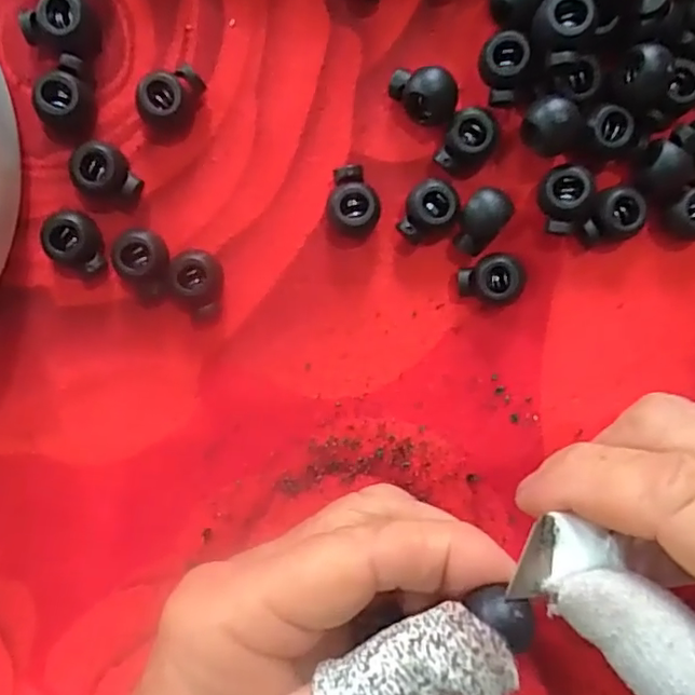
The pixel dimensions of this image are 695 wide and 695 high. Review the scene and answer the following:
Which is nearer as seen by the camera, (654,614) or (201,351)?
(654,614)

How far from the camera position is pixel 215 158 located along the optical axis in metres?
0.181

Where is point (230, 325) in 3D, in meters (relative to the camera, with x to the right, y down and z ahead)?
(-0.036, -0.007, 0.185)

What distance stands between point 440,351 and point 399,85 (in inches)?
3.11

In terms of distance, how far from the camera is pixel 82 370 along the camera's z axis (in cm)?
18.4

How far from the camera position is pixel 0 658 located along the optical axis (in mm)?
192

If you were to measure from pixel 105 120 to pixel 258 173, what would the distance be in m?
0.046

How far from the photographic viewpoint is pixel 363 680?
13.5cm

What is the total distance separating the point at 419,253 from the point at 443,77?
1.96 inches

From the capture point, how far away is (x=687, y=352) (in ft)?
0.608

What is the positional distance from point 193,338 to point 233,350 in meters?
0.013

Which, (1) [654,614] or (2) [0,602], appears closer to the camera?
(1) [654,614]

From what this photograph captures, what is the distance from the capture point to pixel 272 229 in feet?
0.603

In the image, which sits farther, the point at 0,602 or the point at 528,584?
the point at 0,602

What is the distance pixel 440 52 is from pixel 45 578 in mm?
202

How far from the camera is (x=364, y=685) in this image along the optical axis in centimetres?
13.4

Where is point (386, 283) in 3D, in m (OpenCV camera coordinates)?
(0.012, -0.020, 0.187)

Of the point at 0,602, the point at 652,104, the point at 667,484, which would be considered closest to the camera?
the point at 667,484

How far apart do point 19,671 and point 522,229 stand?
209 mm

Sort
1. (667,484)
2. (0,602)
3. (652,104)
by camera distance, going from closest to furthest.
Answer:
(667,484) → (652,104) → (0,602)

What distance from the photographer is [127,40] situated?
0.175 metres

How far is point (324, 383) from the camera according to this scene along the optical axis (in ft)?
0.623

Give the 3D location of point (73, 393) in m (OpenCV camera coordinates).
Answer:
(-0.083, 0.014, 0.184)
